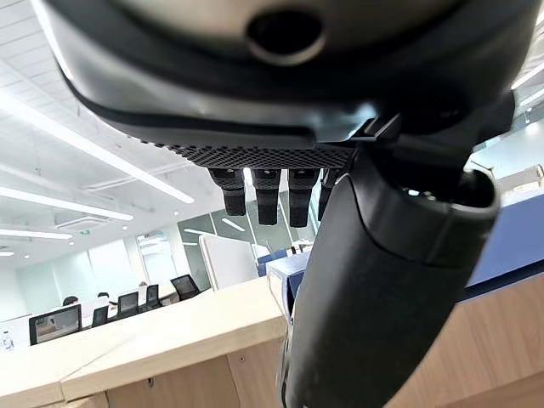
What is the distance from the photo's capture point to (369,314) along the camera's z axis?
0.063 meters

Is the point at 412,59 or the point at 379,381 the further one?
the point at 379,381

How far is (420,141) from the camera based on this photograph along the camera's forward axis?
55 mm

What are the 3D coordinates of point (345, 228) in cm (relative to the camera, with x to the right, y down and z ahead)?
(1.5, 0.4, 6.3)

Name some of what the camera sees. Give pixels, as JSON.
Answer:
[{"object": "blue folder", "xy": [511, 241]}]

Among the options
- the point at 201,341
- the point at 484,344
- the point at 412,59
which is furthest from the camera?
the point at 484,344

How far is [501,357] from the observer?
20.15 inches

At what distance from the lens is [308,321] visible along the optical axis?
0.247 ft

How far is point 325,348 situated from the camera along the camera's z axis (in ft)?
0.233

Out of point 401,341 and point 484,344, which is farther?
point 484,344

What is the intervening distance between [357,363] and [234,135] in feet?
0.219

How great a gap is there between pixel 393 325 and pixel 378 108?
0.050 metres

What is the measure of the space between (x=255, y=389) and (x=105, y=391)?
0.312 meters

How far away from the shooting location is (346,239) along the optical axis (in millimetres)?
63

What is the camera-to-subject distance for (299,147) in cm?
6.6

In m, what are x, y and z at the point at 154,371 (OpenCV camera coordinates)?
(-0.121, 0.147, 0.240)

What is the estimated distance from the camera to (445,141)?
0.055m
